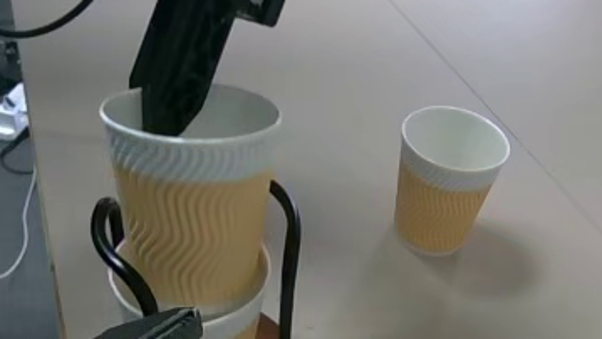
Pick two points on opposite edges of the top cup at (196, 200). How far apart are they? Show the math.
True size ≈ 5.9 cm
Edges: (121, 204), (267, 198)
Size in the image = sqrt((267 - 121)^2 + (204 - 198)^2) = 146 px
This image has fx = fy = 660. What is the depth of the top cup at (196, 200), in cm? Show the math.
Distance = focal length * true size / size in the image = 660 * 5.9 / 146 = 26.7 cm
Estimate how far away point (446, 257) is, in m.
0.472
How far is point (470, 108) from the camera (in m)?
0.622
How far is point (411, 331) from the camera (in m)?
0.421
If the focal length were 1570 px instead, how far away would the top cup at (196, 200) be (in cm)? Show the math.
Distance = focal length * true size / size in the image = 1570 * 5.9 / 146 = 63.4 cm
